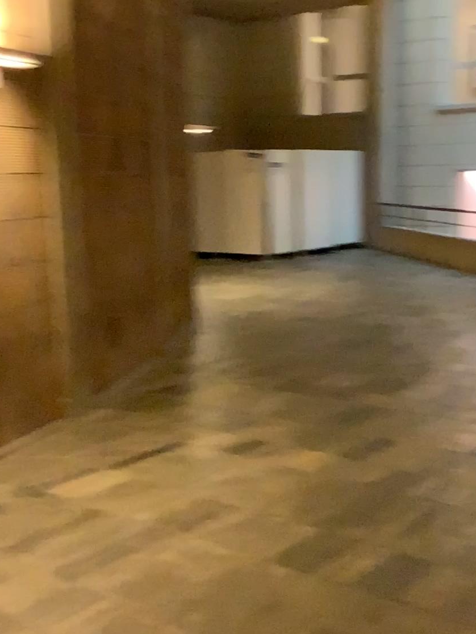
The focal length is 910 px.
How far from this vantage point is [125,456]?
16.2ft

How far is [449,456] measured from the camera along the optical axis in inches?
190

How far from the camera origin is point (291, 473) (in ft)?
15.3

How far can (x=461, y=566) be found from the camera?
352 cm

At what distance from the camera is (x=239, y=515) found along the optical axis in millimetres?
4107

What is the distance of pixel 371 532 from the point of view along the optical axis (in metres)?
3.88

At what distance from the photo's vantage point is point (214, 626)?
3.10 metres

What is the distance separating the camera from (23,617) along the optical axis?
10.5ft
